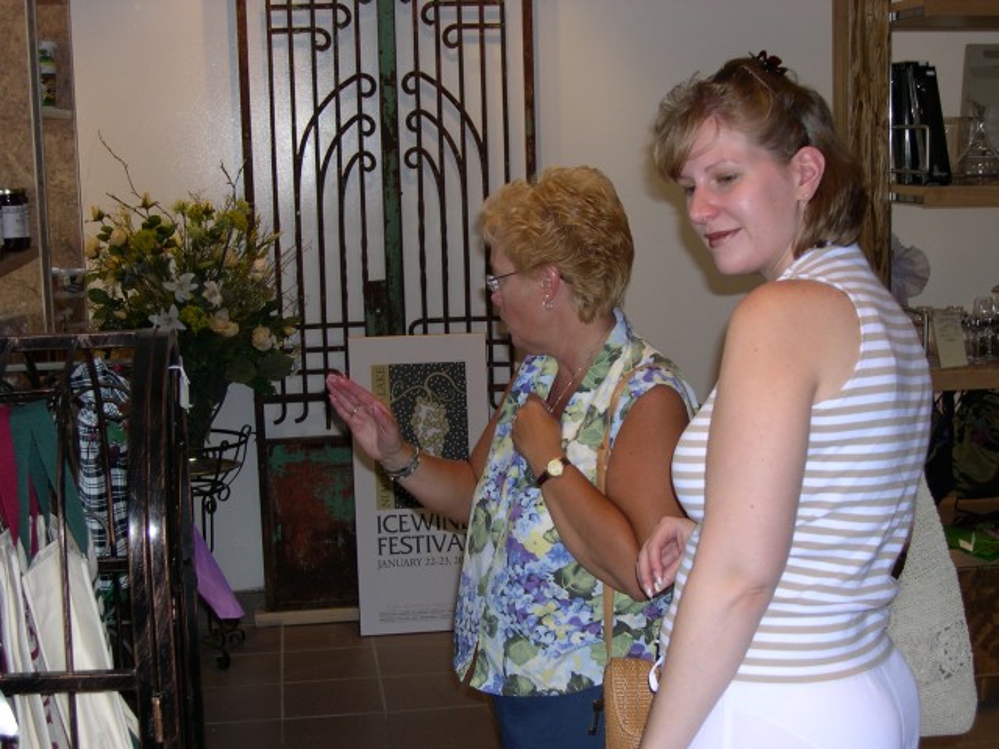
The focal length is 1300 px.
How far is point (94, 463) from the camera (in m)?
1.793
